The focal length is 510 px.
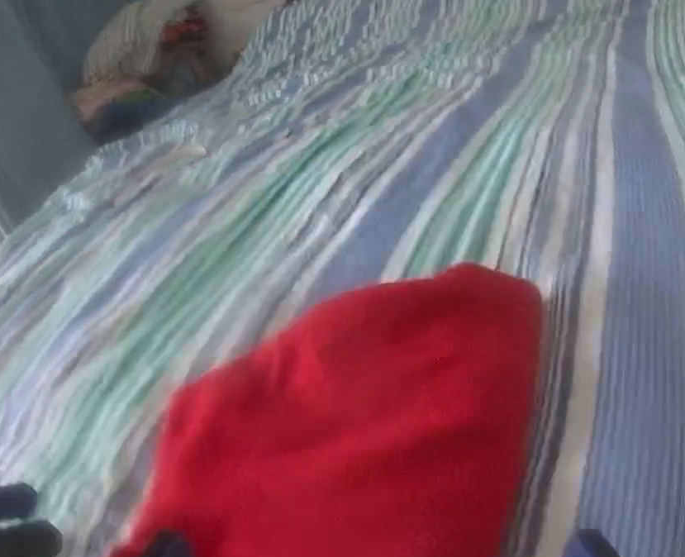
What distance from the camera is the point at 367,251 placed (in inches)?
14.40

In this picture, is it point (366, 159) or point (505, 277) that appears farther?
point (366, 159)

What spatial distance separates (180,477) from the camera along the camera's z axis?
224 mm

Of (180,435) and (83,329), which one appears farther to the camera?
(83,329)

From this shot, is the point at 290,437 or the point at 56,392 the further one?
the point at 56,392

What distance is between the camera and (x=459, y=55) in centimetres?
84.4

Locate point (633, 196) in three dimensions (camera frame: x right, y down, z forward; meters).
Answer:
(0.201, -0.068, 0.315)

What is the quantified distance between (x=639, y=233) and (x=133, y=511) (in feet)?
1.139

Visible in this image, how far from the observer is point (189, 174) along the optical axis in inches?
28.69

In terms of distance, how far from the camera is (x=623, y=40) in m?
0.738

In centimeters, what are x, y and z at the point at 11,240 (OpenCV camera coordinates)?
(-69.5, -12.2, 91.2)

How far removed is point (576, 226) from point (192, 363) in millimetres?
273

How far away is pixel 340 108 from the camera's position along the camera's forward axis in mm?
743

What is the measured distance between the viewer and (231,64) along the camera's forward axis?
2.044m

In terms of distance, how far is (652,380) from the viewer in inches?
7.91

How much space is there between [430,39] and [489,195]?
2.569 ft

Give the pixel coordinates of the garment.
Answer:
(352,489)

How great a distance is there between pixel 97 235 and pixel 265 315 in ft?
1.509
